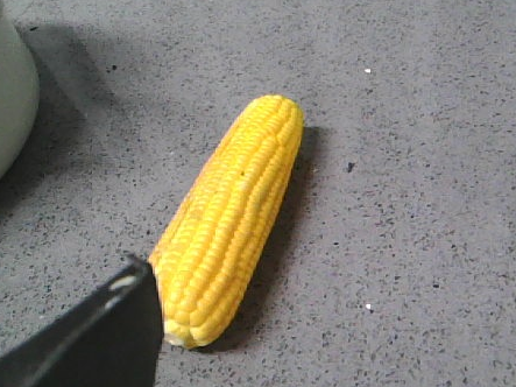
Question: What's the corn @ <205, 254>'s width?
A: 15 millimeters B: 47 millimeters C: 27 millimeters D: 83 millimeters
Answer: B

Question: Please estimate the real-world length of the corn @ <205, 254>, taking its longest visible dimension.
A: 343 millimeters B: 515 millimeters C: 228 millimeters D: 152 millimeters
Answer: D

